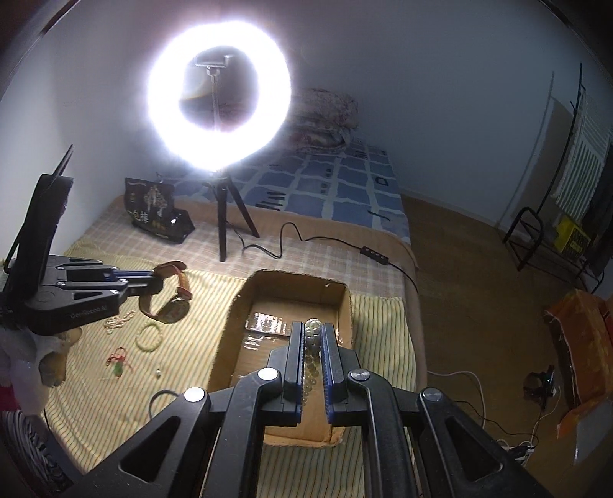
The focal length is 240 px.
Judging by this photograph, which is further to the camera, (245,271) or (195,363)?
(245,271)

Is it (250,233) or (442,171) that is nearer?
(250,233)

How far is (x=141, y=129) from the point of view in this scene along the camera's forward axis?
624mm

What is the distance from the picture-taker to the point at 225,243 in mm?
495

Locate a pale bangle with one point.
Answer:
(149, 337)

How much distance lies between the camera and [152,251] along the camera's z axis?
1.599 feet

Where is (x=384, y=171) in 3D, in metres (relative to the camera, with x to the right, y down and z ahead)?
(0.374, -0.470, 1.058)

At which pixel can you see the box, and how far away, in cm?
(230, 318), 33.0 cm

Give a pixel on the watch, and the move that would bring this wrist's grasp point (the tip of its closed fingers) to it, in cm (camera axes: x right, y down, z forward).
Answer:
(174, 307), offset (-11.7, -0.1, 5.1)

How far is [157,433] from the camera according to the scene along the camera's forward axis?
0.142 feet

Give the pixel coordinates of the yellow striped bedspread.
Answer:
[96, 402]

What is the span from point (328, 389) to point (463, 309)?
3.587 feet

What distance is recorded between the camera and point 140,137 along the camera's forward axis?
63.2cm

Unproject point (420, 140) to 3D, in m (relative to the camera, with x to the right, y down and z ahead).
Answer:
(0.770, -0.867, 1.315)

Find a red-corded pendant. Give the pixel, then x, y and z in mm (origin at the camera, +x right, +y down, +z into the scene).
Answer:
[119,364], at (-331, 171, 286)

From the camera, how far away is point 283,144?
1068 mm

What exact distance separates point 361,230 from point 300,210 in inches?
7.51

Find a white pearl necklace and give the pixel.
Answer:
(311, 345)

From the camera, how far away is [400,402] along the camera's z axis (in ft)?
0.211

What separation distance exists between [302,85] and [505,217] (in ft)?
6.197

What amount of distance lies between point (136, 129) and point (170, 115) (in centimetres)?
53.5

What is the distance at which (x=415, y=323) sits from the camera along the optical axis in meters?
0.437

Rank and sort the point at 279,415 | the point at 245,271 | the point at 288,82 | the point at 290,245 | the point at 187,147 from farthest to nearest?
the point at 290,245 → the point at 245,271 → the point at 187,147 → the point at 288,82 → the point at 279,415
